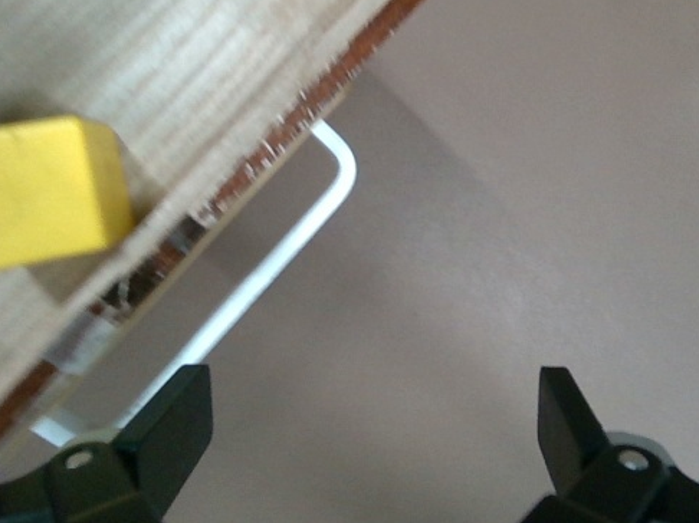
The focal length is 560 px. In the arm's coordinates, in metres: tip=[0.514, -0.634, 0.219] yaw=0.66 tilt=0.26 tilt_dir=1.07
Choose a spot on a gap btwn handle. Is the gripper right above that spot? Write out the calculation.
Gap btwn handle: pixel (230, 265)
Going straight down, the gripper lands at: (319, 281)
Error right in the image ~ -0.059 m
Error up in the image ~ 0.013 m
Image right, in the arm's axes = (cos(yaw), sin(yaw)) = (cos(0.66), sin(0.66)) = (0.790, 0.613)
Image up, in the arm's axes = (-sin(yaw), cos(yaw)) = (-0.613, 0.790)
Move = error right * image right + error up * image up = -0.059 * (0.790, 0.613) + 0.013 * (-0.613, 0.790) = (-0.055, -0.026) m
Goal = tip + move = (0.514, -0.634) + (-0.055, -0.026) = (0.459, -0.660) m
Distance to move = sqrt((-0.055)**2 + (-0.026)**2) = 0.061 m
Lined up (within 0.02 m)? 0.061 >= 0.02, so no
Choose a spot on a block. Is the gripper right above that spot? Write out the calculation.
Block: pixel (33, 193)
Going straight down, the gripper lands at: (319, 281)
Error right in the image ~ -0.113 m
Error up in the image ~ 0.062 m
Image right, in the arm's axes = (cos(yaw), sin(yaw)) = (cos(0.66), sin(0.66)) = (0.790, 0.613)
Image up, in the arm's axes = (-sin(yaw), cos(yaw)) = (-0.613, 0.790)
Move = error right * image right + error up * image up = -0.113 * (0.790, 0.613) + 0.062 * (-0.613, 0.790) = (-0.127, -0.020) m
Goal = tip + move = (0.514, -0.634) + (-0.127, -0.020) = (0.387, -0.654) m
Distance to move = sqrt((-0.127)**2 + (-0.020)**2) = 0.129 m
Lined up (within 0.02 m)? 0.129 >= 0.02, so no
